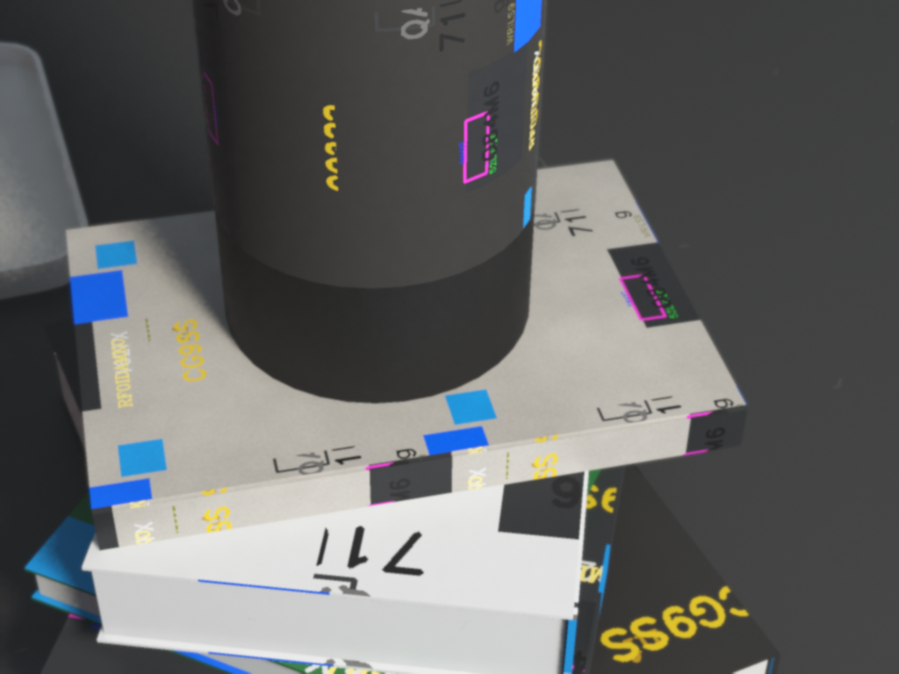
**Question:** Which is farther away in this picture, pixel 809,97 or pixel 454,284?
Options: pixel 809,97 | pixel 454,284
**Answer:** pixel 809,97

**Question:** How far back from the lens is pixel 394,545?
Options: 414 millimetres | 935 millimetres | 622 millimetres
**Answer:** 414 millimetres

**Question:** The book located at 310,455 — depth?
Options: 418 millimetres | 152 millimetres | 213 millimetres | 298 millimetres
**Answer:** 418 millimetres

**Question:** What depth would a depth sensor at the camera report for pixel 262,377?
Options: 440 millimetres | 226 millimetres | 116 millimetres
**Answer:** 440 millimetres

